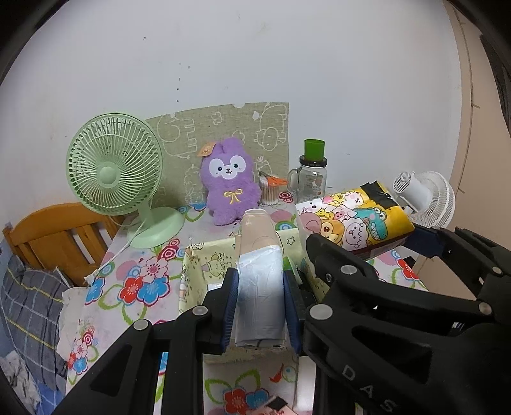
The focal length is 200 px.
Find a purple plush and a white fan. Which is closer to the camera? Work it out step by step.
Purple plush: at (226, 170), depth: about 46.3 cm
White fan: at (424, 186), depth: about 54.4 cm
Comparison: 46.3 < 54.4
Closer to the camera: purple plush
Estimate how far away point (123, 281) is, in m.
0.337
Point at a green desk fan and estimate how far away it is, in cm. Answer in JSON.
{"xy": [114, 166], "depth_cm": 27.1}
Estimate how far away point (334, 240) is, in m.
0.111
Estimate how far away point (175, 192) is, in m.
0.560
